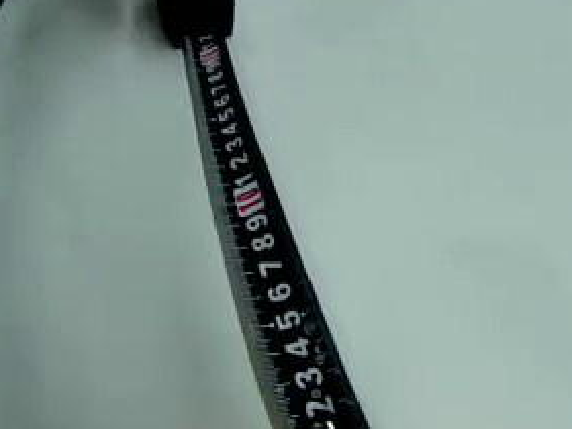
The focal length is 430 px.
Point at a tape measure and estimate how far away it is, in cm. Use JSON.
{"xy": [313, 409], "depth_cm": 13.1}
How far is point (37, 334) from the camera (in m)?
0.137
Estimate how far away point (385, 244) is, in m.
0.165
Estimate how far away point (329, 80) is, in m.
0.208
